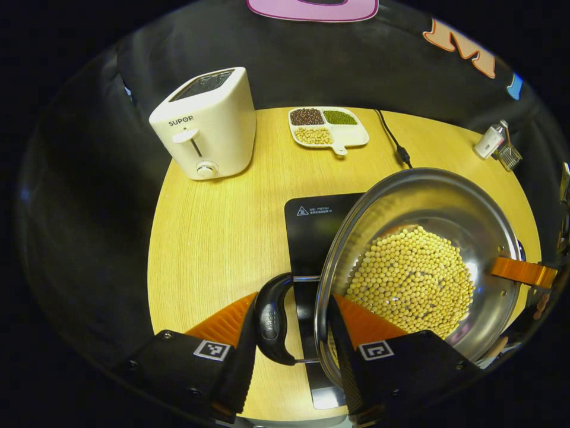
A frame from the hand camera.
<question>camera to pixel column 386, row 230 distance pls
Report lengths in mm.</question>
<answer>185</answer>
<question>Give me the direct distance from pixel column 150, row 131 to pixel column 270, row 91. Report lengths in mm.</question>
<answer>351</answer>
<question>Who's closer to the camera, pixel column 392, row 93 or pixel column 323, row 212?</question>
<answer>pixel column 323, row 212</answer>
